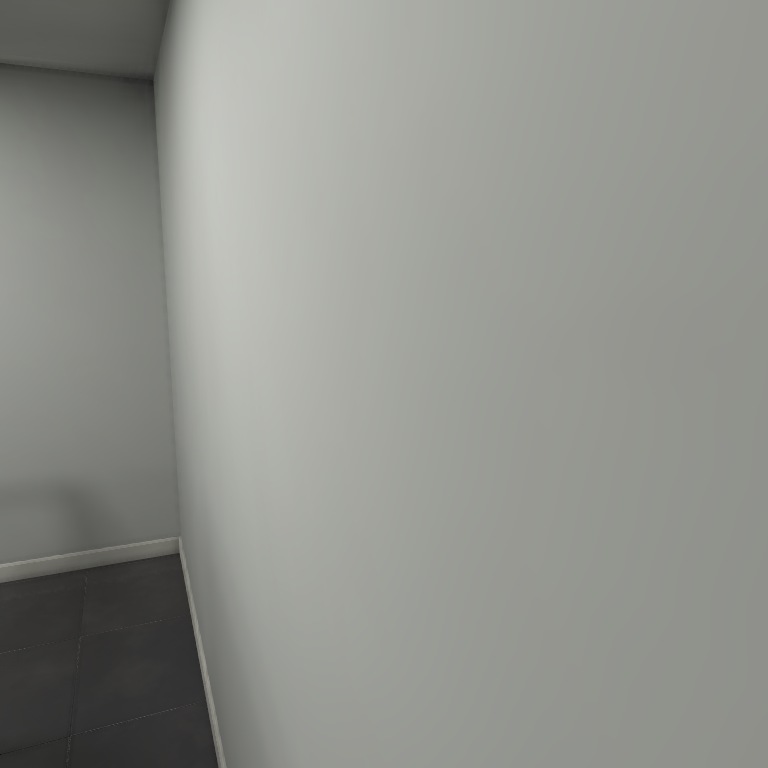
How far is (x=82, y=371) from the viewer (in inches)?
121.43

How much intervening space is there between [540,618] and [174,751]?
2320 millimetres

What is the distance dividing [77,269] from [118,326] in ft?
1.084

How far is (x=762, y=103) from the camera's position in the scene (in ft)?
0.638

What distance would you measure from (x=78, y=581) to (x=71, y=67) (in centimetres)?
250.8

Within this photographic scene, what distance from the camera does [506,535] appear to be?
1.147 feet

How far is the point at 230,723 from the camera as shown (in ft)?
5.800

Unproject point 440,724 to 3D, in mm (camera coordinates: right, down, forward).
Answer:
(42, 253, 450)

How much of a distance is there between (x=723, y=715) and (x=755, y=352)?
13.5 cm

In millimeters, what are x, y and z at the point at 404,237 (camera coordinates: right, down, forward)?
(15, -108, 448)

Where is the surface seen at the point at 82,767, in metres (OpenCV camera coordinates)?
(-1.032, 1.313, 2.073)

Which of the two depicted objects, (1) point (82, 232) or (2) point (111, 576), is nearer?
(1) point (82, 232)

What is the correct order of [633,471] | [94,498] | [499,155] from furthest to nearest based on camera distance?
[94,498]
[499,155]
[633,471]

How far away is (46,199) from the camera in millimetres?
2858

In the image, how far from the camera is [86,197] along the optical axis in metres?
2.919

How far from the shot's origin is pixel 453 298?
38.7 centimetres

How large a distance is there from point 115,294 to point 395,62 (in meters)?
2.965

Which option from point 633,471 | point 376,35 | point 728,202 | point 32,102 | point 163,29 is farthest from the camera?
point 32,102

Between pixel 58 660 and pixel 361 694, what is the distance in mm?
2549

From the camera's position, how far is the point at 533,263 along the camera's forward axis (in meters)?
0.309

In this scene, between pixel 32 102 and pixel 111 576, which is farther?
pixel 111 576

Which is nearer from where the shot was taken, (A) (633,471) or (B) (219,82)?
(A) (633,471)

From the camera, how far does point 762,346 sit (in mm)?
200
